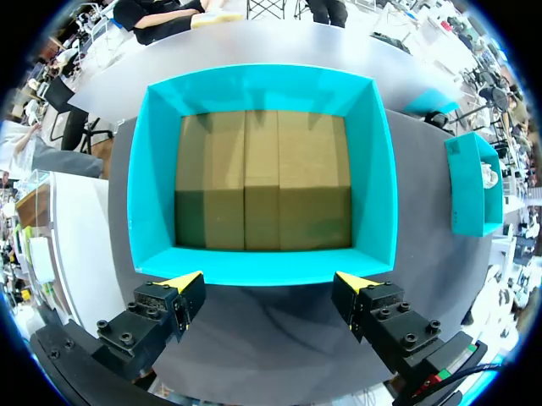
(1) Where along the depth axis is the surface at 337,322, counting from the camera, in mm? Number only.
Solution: 339
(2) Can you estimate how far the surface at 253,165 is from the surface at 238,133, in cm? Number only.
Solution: 7.4
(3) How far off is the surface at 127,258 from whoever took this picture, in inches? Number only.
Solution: 13.1
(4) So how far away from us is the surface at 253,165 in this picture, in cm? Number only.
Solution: 33.0
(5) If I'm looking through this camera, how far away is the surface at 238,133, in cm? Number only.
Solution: 32.9
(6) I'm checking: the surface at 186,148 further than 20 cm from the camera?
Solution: yes
